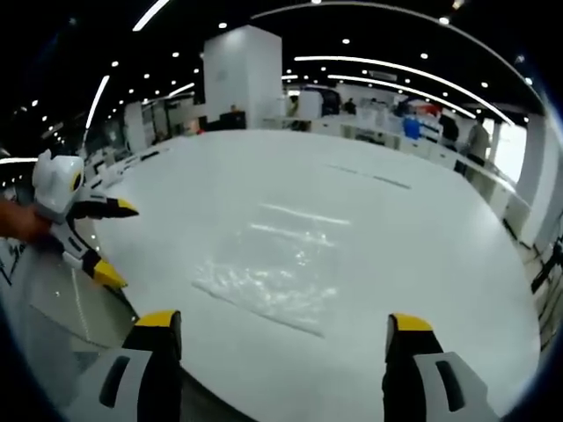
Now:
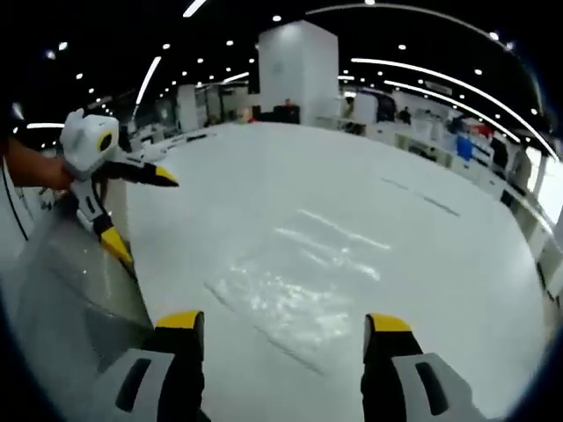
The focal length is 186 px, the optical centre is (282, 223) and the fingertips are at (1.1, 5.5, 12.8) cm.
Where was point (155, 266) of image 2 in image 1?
[137, 279]
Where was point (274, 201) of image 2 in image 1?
[237, 201]
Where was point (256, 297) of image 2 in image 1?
[241, 285]
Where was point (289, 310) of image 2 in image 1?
[274, 290]
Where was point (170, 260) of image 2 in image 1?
[151, 270]
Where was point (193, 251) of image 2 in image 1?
[171, 257]
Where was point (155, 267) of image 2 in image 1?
[138, 280]
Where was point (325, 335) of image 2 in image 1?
[313, 304]
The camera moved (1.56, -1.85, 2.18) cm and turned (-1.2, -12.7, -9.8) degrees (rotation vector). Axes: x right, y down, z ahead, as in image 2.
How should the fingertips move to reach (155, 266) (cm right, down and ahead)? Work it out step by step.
Same point in image 1: (137, 279)
Lens distortion: too large to triangulate
Depth by eye ≈ 21.8 cm
Right of the camera ≈ -18.3 cm
Down from the camera ≈ 6.2 cm
From the fingertips = (right, down, depth) − fingertips = (-18.3, 6.2, 21.8) − (1.1, 5.5, 12.8) = (-19.4, 0.7, 9.0) cm
Between the fingers? no
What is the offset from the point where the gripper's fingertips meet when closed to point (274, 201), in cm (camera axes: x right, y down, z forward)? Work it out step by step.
Same point in image 1: (237, 201)
Lens distortion: small
Without the rotation = (237, 201) rotated by (1.2, 12.7, 9.8) degrees = (283, 194)
Parallax in x = 283 − 274 = 9 px, too small to triangulate
Depth by eye ≈ 35.3 cm
Right of the camera = (x − centre x) × depth ÷ focal length = (274 − 282) × 35.3 ÷ 186 = -1.5 cm
Down from the camera = (y − centre y) × depth ÷ focal length = (201 − 223) × 35.3 ÷ 186 = -4.2 cm
From the fingertips = (right, down, depth) − fingertips = (-1.5, -4.2, 35.3) − (1.1, 5.5, 12.8) = (-2.6, -9.7, 22.5) cm
Between the fingers? no
